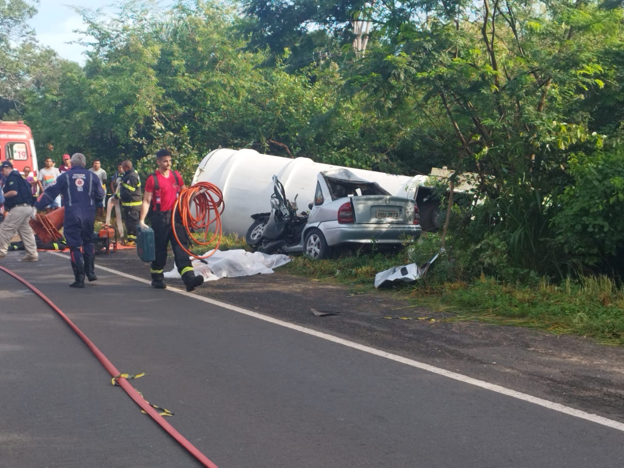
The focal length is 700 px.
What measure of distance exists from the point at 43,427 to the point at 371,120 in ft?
37.8

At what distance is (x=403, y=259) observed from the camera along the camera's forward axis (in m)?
11.5

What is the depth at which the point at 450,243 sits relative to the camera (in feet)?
34.4

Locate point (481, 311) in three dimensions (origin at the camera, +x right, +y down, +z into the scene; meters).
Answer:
(2.05, 0.93, 8.47)

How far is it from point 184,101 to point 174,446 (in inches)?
844

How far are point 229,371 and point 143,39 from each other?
24494 millimetres

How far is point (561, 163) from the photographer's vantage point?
986 cm

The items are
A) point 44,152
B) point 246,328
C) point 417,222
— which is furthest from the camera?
point 44,152

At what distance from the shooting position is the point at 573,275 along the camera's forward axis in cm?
919

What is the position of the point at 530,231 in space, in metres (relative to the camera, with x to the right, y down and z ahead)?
(2.97, -0.03, 9.55)

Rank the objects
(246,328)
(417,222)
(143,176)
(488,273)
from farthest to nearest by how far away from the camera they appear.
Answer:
1. (143,176)
2. (417,222)
3. (488,273)
4. (246,328)

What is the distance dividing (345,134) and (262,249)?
22.8ft

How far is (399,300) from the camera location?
371 inches

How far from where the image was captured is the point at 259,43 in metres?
25.4

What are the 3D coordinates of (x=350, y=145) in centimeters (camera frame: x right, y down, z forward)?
(109, -248, 1970)

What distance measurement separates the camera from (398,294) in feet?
32.1

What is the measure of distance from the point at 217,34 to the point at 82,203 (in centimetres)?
1868

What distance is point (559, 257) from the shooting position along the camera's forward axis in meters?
9.35

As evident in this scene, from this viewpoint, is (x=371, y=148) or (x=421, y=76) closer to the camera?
(x=421, y=76)

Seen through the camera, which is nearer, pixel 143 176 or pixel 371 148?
pixel 371 148

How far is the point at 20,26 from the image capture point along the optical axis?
52875 millimetres

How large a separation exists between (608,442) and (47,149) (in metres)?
28.5

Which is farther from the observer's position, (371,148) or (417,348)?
(371,148)
